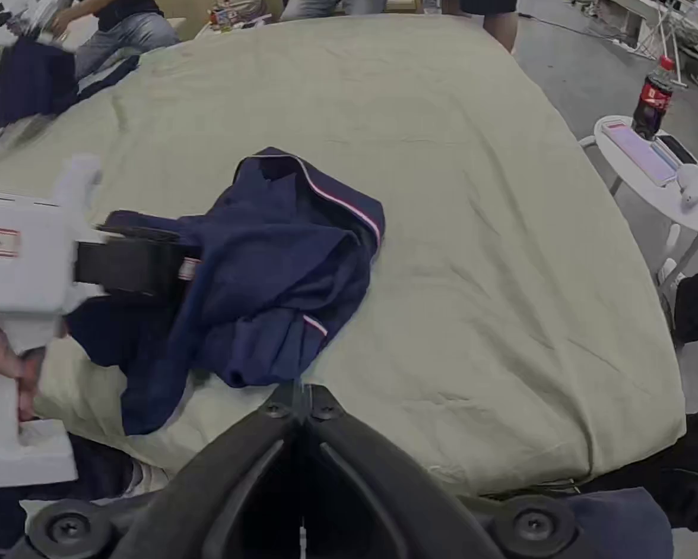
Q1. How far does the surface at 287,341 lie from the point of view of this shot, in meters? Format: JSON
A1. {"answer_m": 0.268}

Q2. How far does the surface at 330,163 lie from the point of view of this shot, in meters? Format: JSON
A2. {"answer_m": 0.423}

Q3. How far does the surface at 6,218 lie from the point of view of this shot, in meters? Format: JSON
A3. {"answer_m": 0.111}

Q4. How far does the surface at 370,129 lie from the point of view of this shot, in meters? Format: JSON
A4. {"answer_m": 0.463}

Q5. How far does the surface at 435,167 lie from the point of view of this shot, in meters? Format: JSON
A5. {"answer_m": 0.408}

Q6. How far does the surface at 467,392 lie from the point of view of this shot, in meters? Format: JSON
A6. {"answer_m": 0.261}

